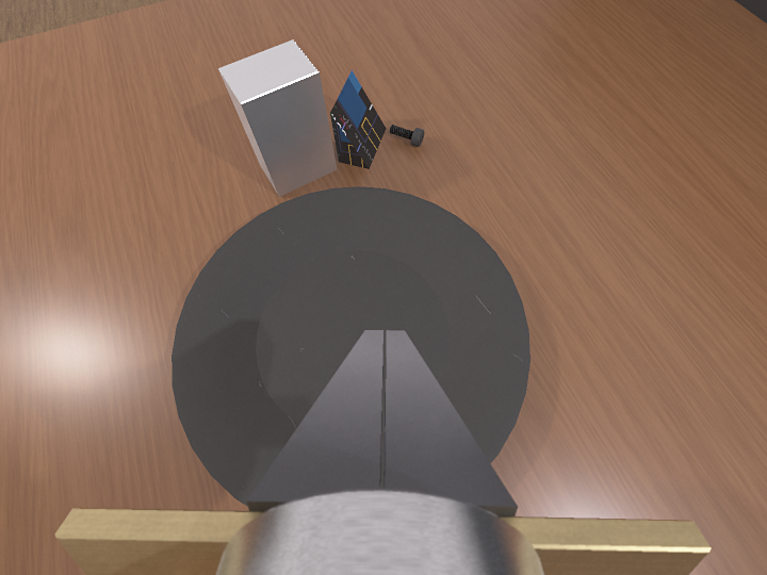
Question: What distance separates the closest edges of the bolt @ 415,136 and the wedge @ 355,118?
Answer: 0.8 centimetres

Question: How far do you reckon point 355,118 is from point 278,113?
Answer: 7.8 centimetres

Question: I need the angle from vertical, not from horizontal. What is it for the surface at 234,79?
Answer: 89°

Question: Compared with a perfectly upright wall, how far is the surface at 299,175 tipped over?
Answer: 0°

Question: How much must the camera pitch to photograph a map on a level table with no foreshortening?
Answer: 25°

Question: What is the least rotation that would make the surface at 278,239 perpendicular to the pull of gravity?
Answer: 16°

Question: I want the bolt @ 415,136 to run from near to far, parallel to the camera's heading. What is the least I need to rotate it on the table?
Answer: 63°

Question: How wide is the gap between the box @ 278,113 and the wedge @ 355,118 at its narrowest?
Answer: 0.5 centimetres

